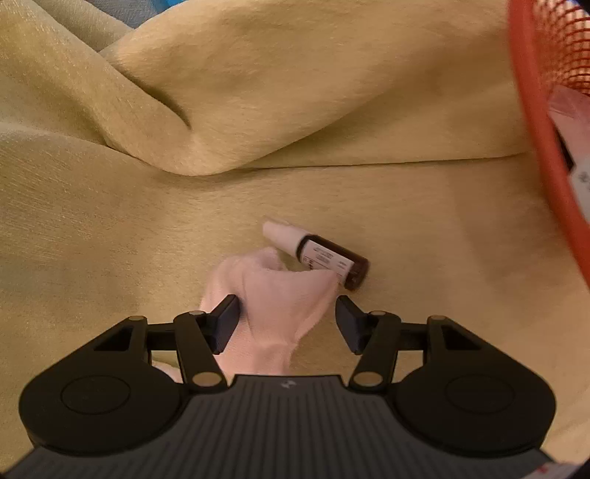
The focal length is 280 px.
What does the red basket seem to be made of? Plastic
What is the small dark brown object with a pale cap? It is a small bottle with a white label.
The crumpled pale-pink cloth at (280, 302) to the point at (143, 188), how far (mm)? Return JSON. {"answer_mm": 183}
When you look at this picture and think about how far things are from the camera, which would you say is nearer, the point at (156, 457) or the crumpled pale-pink cloth at (280, 302)? Return JSON. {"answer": "point at (156, 457)"}
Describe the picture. A black gripper is over a crumpled pale-pink item and a small capped bottle on wrinkled tan fabric, with part of a red basket at the right.
How far does the camera sit from the point at (271, 360) (mm)? Return JSON. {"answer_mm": 141}
